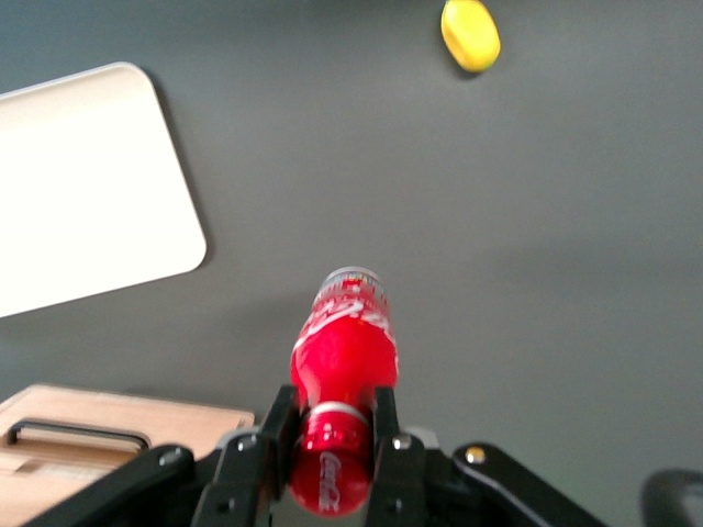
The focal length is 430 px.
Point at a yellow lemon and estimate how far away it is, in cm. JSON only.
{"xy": [469, 32], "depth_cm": 47.3}
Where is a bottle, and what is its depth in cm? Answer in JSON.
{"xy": [345, 356], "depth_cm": 16.1}
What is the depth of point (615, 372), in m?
0.613
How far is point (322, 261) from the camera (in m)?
0.569
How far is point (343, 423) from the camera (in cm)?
12.8
